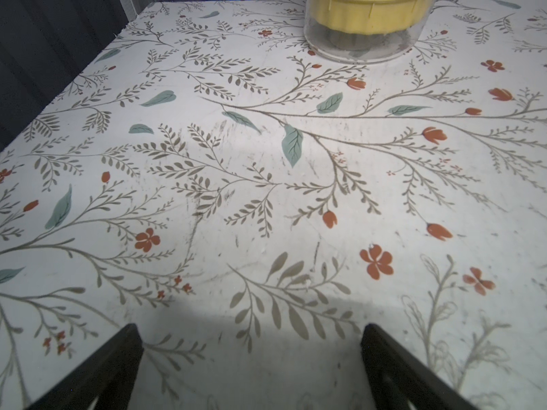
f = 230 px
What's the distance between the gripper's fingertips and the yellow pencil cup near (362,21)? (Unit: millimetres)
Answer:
225
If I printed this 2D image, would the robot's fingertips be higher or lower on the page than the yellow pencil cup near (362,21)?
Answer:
lower
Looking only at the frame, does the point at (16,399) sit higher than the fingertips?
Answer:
no
